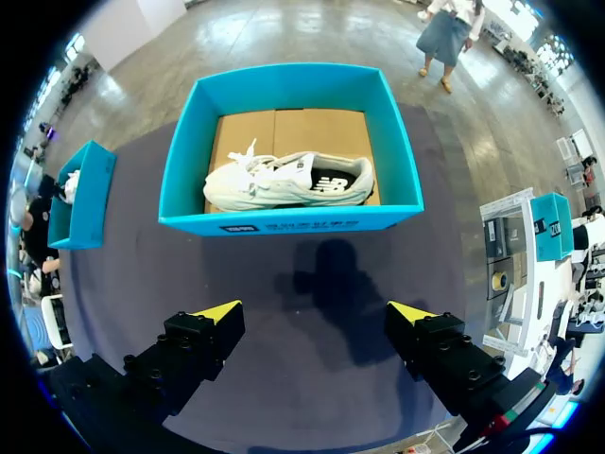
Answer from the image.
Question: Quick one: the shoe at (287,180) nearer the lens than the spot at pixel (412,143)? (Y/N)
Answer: Y

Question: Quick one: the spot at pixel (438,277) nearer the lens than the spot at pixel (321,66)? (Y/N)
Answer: N

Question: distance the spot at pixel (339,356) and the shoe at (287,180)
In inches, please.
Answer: roughly 13.1 in

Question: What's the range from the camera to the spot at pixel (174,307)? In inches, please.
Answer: roughly 12.9 in

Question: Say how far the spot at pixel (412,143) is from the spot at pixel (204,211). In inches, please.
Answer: roughly 19.5 in

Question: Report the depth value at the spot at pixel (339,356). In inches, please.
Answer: roughly 13.2 in

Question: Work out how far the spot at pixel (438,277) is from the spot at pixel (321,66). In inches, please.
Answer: roughly 19.3 in

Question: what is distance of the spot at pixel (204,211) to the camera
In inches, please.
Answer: roughly 14.1 in

